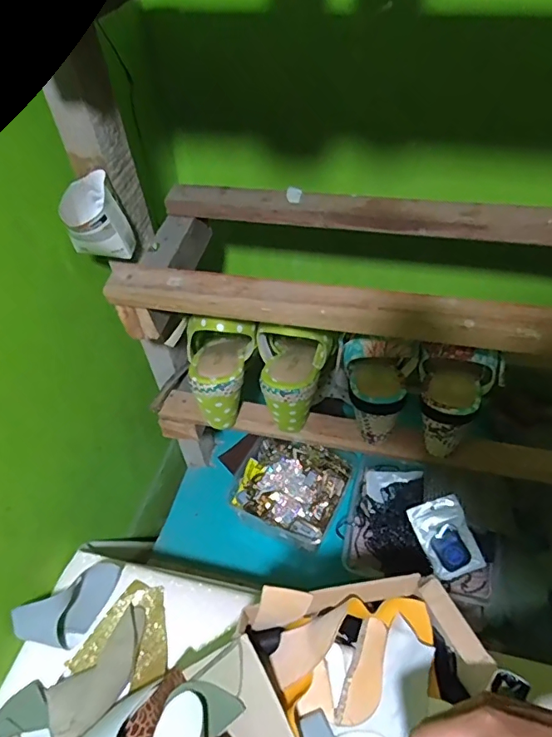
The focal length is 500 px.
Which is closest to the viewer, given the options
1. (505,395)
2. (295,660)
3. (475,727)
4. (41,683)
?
(475,727)

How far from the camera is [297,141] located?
27.03 inches

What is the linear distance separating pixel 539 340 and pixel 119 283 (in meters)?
0.386

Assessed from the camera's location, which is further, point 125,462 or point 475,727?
point 125,462

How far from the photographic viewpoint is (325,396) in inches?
37.27

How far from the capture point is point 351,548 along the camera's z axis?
27.16 inches

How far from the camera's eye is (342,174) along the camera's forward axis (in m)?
0.710

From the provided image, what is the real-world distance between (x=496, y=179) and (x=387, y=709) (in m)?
0.632

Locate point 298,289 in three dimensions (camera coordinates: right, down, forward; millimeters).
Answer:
(21, -74, 462)

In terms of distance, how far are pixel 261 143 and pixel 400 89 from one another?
0.672 feet

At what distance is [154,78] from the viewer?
678 millimetres

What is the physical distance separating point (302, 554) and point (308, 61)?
2.168ft

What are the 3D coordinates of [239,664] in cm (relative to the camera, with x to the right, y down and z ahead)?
(-3.2, 25.8, 43.4)

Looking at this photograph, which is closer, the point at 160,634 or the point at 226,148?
the point at 160,634

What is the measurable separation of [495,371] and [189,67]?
544mm

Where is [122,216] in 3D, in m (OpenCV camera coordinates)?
(-0.151, -0.149, 0.491)

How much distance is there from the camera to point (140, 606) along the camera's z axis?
0.556 metres

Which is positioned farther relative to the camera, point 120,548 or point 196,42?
point 120,548

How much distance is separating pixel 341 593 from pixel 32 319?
0.400 meters

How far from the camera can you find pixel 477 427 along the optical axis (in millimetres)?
859

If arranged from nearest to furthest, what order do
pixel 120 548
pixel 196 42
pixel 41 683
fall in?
pixel 41 683, pixel 196 42, pixel 120 548

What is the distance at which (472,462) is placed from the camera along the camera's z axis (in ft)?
1.816

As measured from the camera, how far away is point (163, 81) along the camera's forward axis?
2.222 feet
